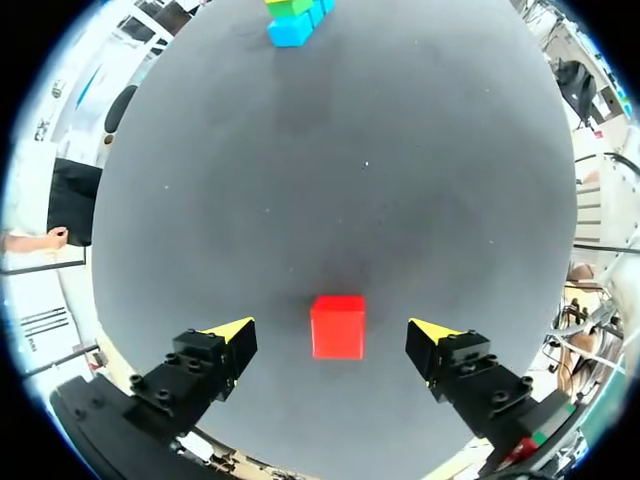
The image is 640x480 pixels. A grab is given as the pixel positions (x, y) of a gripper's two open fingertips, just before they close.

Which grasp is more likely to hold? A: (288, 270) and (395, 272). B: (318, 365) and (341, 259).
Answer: B

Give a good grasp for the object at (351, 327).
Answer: [[302, 319], [380, 321]]

